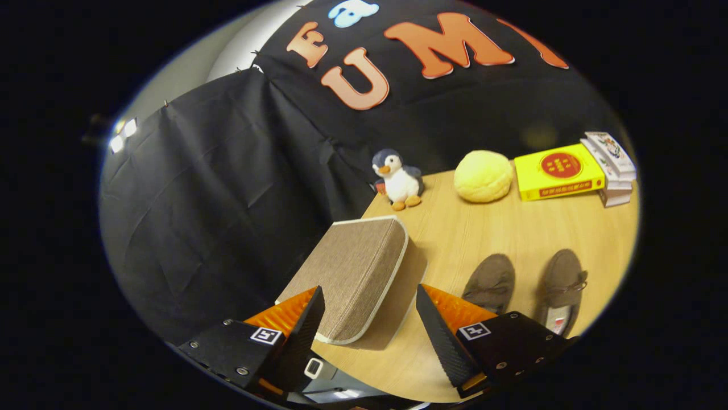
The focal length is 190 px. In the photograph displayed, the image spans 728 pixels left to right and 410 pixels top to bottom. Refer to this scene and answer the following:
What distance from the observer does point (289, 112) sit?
0.86m

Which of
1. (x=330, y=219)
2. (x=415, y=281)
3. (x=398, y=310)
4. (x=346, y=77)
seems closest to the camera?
(x=398, y=310)

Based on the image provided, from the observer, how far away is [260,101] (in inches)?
30.69

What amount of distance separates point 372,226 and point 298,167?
0.76m

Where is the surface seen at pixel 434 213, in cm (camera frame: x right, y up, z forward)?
(19.4, -0.3, 54.5)

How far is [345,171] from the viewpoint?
1049mm

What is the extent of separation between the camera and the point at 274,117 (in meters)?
0.84

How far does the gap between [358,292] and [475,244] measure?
0.969 ft

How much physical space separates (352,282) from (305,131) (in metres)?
0.97

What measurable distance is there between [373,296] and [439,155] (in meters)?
0.70

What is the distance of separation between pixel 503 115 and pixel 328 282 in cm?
74.9

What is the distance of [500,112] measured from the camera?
0.43m

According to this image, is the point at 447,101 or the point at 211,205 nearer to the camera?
the point at 447,101

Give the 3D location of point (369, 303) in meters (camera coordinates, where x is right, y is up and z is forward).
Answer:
(-0.001, -0.162, 0.260)

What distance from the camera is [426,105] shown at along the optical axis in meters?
0.57

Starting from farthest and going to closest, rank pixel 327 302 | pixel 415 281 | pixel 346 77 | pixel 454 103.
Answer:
pixel 346 77
pixel 454 103
pixel 415 281
pixel 327 302

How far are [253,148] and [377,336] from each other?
3.361 feet

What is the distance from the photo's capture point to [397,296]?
1.049 feet

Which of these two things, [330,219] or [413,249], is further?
[330,219]

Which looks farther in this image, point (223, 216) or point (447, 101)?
point (223, 216)

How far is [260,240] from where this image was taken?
0.76 meters

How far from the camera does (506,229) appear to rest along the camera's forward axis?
13.71 inches

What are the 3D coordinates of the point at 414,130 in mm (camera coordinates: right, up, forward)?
(188, 394, 704)
